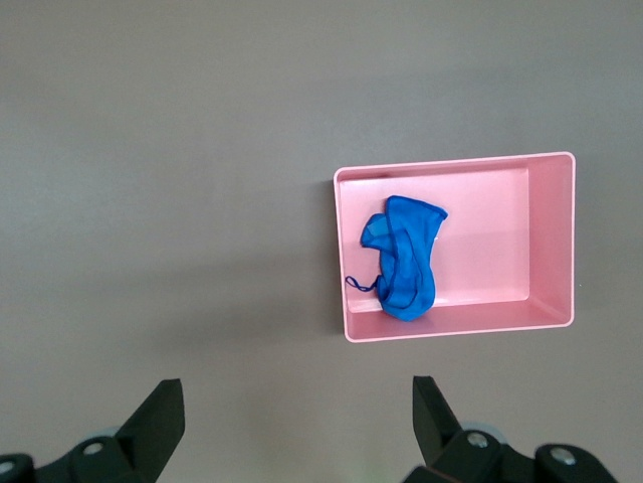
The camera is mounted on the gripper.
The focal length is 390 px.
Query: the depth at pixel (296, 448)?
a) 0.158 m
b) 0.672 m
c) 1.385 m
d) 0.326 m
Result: b
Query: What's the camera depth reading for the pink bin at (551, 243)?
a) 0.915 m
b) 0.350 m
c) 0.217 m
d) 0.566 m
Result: d
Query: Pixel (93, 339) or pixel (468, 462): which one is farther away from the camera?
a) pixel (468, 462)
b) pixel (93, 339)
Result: b
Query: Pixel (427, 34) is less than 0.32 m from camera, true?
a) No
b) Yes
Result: a
